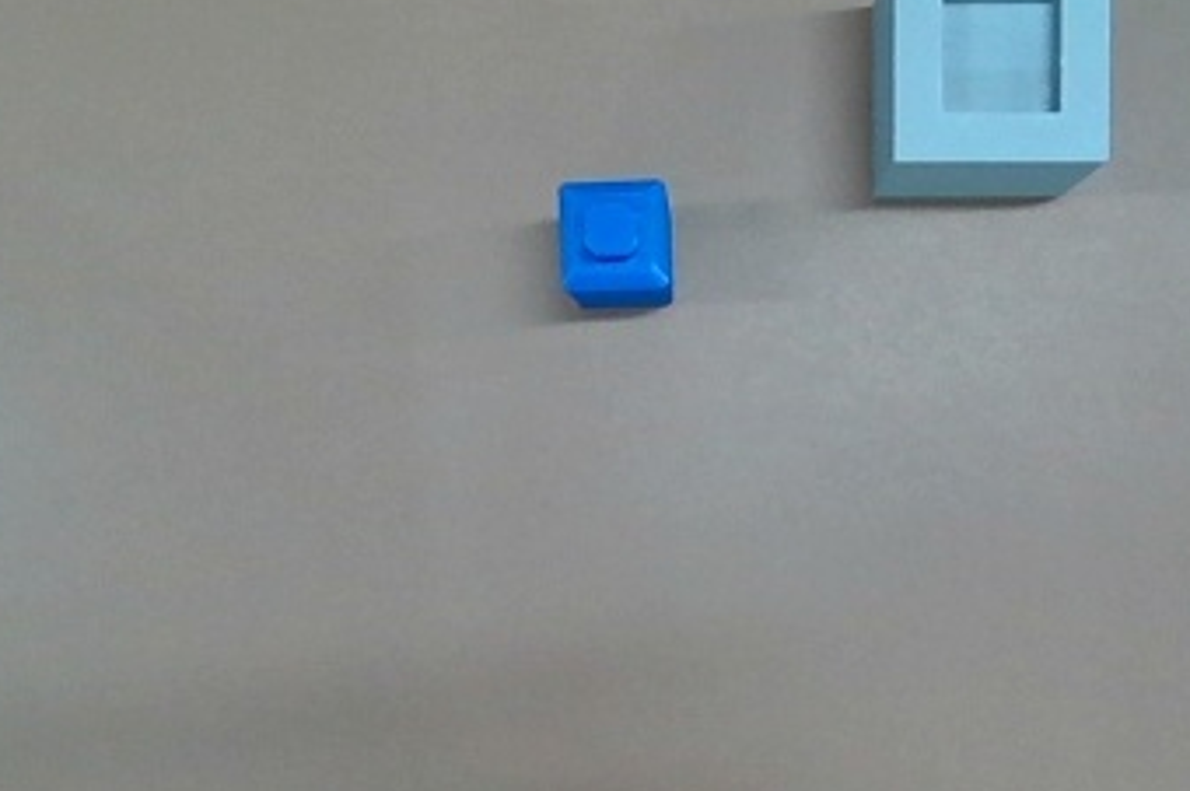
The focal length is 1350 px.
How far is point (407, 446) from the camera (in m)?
0.64
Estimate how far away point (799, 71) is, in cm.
63.2
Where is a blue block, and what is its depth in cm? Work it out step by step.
Pixel: (992, 33)
Endpoints: (876, 70), (1107, 70)
Span in the image = 1107 - 876 = 231 px
Physical span ≈ 9.6 cm
Depth = focal length · physical span / span in the image = 1350 · 9.6 / 231 = 56.1 cm
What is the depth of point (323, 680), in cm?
64.6
